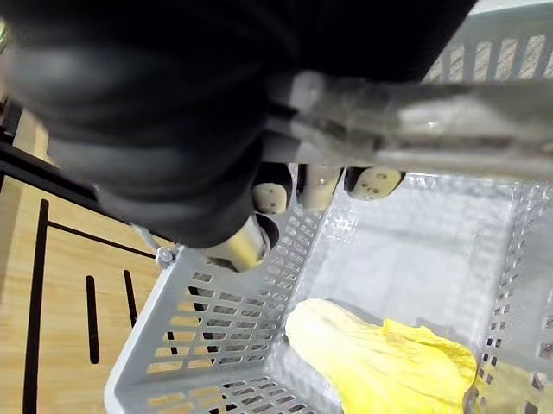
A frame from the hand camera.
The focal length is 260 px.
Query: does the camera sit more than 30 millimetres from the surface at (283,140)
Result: Yes
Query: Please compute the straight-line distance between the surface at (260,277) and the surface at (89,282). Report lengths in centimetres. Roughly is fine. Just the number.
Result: 61
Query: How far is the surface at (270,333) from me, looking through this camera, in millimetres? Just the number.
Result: 314
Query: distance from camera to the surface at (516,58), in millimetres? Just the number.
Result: 158
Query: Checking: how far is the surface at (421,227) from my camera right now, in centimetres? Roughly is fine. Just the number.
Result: 29
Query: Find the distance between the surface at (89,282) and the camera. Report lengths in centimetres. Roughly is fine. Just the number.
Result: 67
